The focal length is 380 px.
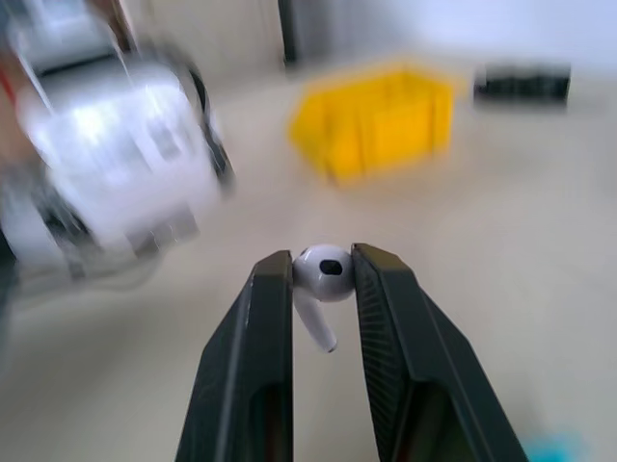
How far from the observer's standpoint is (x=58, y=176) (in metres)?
0.122

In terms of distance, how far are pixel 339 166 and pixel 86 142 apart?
12.48 inches

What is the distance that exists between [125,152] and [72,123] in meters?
0.018

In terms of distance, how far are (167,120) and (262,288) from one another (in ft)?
0.269

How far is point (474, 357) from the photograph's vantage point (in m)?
0.063

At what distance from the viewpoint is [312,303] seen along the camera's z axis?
0.107 meters

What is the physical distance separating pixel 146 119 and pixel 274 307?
90 mm

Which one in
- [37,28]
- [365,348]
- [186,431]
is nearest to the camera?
[186,431]

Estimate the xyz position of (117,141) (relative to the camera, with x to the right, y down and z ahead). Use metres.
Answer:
(-0.061, -0.029, 0.124)

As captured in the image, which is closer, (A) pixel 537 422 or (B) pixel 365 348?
(B) pixel 365 348

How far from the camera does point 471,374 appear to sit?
60 millimetres

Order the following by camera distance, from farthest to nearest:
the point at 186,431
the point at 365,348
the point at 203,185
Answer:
the point at 203,185, the point at 365,348, the point at 186,431

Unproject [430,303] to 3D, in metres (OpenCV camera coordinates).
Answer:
(0.024, 0.014, 0.071)

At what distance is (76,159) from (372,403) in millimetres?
114

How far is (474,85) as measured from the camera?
0.569m

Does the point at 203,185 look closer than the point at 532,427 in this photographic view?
Yes

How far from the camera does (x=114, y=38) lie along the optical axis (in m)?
0.201

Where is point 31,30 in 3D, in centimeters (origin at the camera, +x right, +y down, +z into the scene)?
(-13.6, -10.0, 18.8)

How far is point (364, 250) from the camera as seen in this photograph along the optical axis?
92mm

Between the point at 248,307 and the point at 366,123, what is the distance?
362 mm

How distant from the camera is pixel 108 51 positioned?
0.654 ft

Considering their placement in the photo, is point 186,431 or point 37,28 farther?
point 37,28

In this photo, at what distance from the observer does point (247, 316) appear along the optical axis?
0.067 metres
